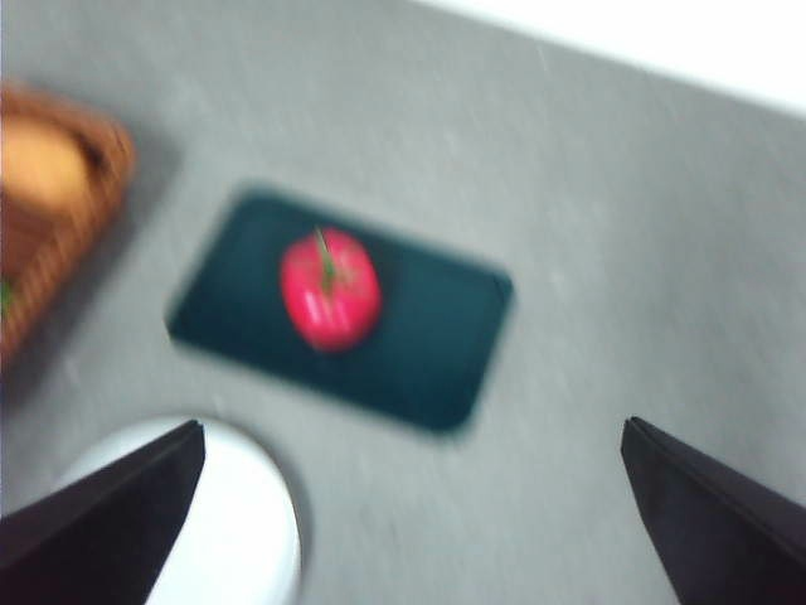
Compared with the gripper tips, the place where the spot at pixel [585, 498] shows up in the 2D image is lower.
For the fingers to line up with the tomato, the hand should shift 6.2 centimeters to the left.
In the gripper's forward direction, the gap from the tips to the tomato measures 29.4 centimeters.
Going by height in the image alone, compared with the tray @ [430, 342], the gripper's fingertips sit lower.
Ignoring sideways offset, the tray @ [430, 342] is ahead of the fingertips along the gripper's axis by 33.3 centimeters.
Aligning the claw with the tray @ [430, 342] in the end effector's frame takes 1.4 centimeters to the right and 13.6 centimeters down.
